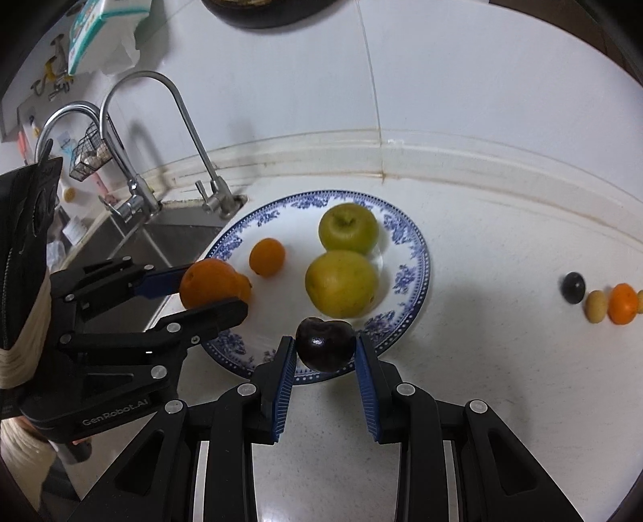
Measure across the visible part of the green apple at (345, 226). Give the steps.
True size ≈ 4.8 cm
Edges: (319, 223), (378, 231)
Size in pixels = sqrt((378 - 319)^2 + (231 - 223)^2) = 60 px
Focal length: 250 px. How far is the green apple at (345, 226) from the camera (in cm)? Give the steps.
Depth = focal length * true size / size in pixels = 250 * 4.8 / 60 = 20.0 cm
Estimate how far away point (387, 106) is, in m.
0.244
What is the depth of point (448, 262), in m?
0.200
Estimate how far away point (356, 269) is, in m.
0.159
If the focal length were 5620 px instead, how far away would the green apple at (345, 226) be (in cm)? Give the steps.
Depth = focal length * true size / size in pixels = 5620 * 4.8 / 60 = 449.6 cm
